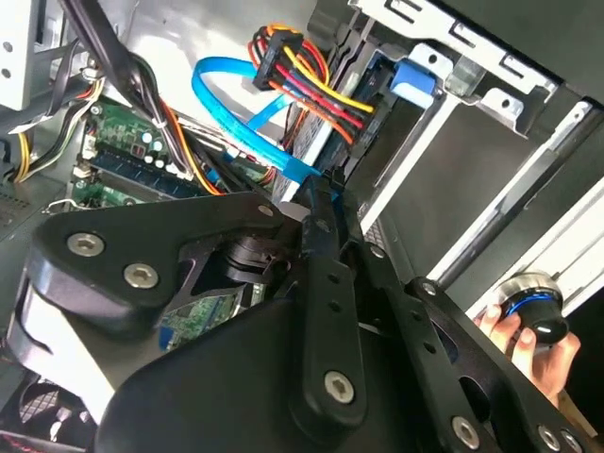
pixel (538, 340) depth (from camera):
15 in.
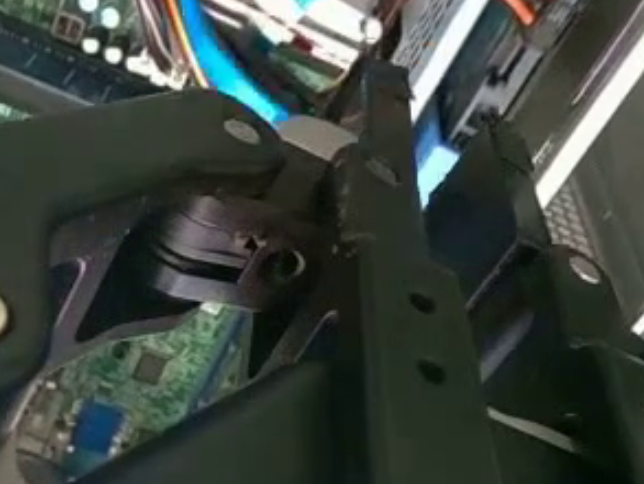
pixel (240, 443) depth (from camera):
3 in.
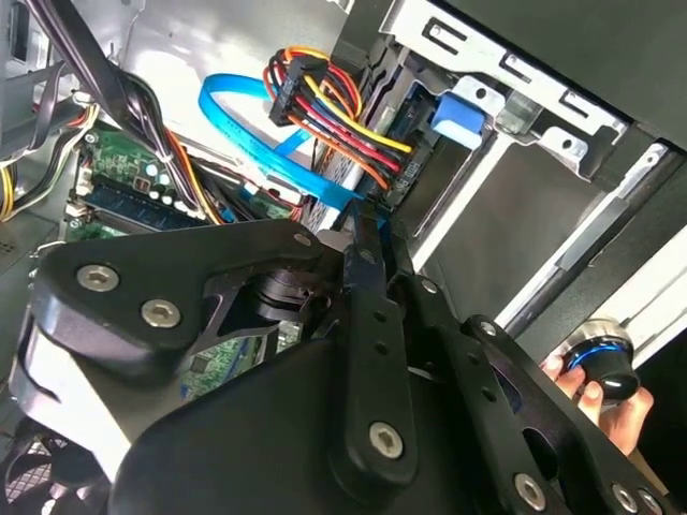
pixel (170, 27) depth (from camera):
10 in.
